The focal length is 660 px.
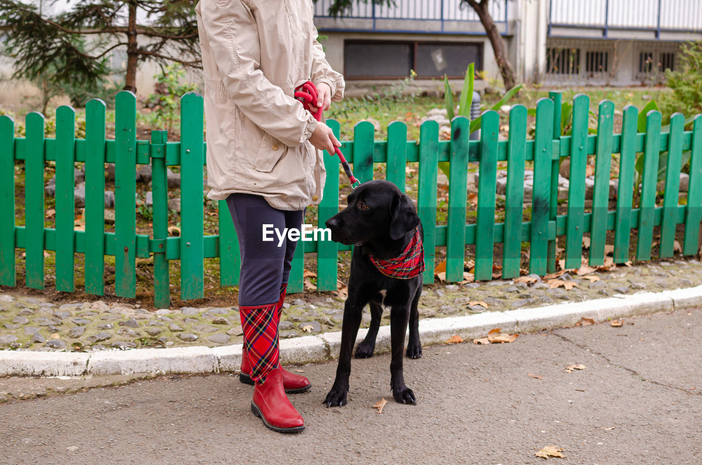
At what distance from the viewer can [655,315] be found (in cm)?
445

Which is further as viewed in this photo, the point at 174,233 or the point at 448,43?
the point at 448,43

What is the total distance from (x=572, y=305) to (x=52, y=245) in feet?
11.3

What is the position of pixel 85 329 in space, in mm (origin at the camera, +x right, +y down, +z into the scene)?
(-1478, 542, 3652)

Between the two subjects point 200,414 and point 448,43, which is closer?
point 200,414

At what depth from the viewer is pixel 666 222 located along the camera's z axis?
18.1 ft

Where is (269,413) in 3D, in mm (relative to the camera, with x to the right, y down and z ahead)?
(-348, 767, 2785)

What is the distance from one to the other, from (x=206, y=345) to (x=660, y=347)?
2626 mm

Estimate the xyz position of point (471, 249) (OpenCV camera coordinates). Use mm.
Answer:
(1012, 140, 5496)

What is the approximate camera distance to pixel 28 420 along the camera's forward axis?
9.11 feet

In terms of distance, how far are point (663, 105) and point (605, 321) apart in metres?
4.17

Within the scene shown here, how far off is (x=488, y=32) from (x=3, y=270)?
1166cm

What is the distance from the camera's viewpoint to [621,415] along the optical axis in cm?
296

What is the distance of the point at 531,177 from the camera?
23.3 feet

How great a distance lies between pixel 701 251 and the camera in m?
5.71

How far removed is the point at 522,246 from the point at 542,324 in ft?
5.51

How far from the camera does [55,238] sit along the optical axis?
4.27m

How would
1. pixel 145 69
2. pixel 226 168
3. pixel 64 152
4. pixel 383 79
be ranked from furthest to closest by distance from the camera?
1. pixel 383 79
2. pixel 145 69
3. pixel 64 152
4. pixel 226 168

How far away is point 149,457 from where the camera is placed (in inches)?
98.9

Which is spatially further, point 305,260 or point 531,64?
point 531,64

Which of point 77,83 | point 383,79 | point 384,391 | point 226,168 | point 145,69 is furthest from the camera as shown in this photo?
point 383,79

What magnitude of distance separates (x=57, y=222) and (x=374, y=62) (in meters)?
14.7

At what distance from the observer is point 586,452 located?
2.62 metres
